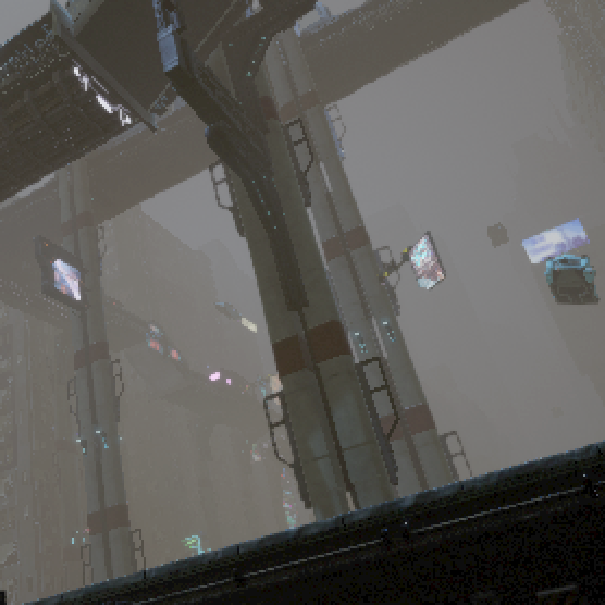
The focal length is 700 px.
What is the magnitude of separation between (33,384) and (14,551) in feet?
51.3

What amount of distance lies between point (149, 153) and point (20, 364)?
32.4 meters

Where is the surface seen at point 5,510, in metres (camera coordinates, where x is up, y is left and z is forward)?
(-18.97, 27.45, 60.71)

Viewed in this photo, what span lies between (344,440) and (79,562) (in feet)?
144

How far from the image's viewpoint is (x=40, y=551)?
189 feet

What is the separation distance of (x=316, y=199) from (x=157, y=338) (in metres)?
36.4

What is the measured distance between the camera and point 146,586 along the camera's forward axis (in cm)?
919

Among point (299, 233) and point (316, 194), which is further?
point (316, 194)

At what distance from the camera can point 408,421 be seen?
97.6 feet

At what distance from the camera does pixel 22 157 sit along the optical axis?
23398mm

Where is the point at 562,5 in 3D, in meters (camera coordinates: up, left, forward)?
(34.08, -28.68, 84.09)

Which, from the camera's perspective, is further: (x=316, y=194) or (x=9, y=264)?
(x=9, y=264)

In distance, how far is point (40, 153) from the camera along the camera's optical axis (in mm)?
23461

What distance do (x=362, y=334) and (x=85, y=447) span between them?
15.7m

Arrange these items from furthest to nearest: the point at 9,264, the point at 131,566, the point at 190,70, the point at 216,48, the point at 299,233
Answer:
the point at 9,264, the point at 131,566, the point at 216,48, the point at 299,233, the point at 190,70

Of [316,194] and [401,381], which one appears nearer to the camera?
[401,381]

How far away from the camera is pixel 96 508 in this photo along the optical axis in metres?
34.0

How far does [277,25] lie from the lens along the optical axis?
2465cm

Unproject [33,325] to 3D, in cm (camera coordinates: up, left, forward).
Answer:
(-234, 2829, 6901)

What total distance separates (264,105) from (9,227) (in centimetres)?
3027

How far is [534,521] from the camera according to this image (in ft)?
24.6

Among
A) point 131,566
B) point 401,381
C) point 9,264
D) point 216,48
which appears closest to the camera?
point 216,48

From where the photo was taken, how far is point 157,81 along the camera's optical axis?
24.6m
